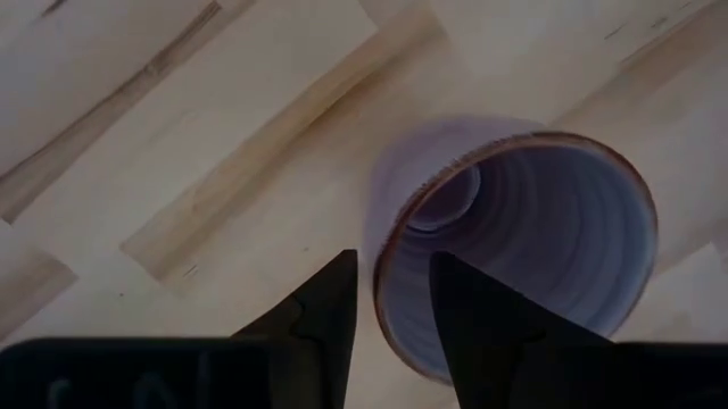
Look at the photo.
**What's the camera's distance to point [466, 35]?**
Roughly 7.0 in.

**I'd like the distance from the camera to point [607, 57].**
Roughly 7.5 in.

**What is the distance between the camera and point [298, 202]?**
Roughly 7.9 in.

